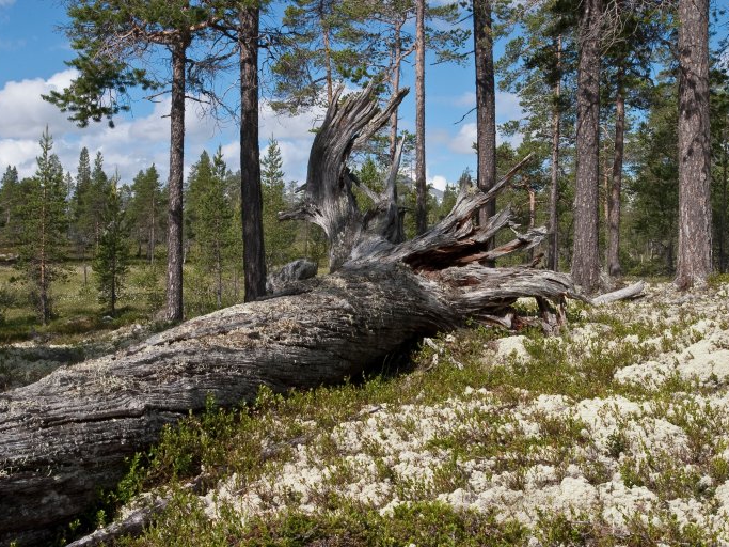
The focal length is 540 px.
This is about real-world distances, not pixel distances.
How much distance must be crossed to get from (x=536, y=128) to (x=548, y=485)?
120ft

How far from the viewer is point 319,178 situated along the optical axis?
1053 cm

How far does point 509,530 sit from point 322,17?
1498 cm

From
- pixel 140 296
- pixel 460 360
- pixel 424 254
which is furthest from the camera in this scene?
pixel 140 296

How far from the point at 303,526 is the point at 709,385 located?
455 cm

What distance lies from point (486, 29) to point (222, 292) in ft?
151

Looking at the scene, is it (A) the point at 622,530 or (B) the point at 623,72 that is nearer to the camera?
(A) the point at 622,530

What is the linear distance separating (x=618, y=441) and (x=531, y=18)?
15086mm

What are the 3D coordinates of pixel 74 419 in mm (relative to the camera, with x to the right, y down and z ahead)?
(-2498, 1253, 4619)

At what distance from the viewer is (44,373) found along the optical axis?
10427 millimetres

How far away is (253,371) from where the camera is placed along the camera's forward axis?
6092 millimetres

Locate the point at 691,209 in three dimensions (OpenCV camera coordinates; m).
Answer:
(7.06, -1.37, 11.95)

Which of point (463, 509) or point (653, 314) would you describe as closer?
point (463, 509)

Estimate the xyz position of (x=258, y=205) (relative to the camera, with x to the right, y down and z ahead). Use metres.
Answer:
(-2.68, -1.71, 13.70)

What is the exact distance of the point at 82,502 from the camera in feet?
14.4

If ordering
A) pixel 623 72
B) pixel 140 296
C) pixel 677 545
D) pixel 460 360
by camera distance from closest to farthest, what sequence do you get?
pixel 677 545 < pixel 460 360 < pixel 623 72 < pixel 140 296

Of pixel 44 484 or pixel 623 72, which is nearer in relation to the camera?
pixel 44 484

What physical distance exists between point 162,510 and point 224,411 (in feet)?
4.68

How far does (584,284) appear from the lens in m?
15.3

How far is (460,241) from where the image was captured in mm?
8705

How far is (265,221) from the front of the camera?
4388 cm

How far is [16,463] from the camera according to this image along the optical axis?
4.11m

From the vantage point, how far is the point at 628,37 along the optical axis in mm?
16229
